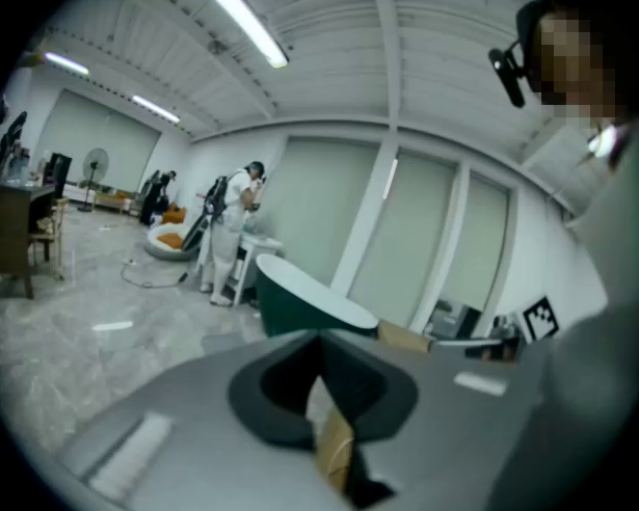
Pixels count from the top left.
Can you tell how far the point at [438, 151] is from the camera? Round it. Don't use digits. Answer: one hundred thirty-seven centimetres
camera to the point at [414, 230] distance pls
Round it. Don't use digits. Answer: one hundred fifty-two centimetres
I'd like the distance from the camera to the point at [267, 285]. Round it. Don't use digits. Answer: one hundred twenty-one centimetres
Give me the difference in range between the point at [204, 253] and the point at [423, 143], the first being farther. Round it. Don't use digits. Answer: forty-three centimetres
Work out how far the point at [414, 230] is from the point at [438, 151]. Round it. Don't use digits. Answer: one hundred four centimetres
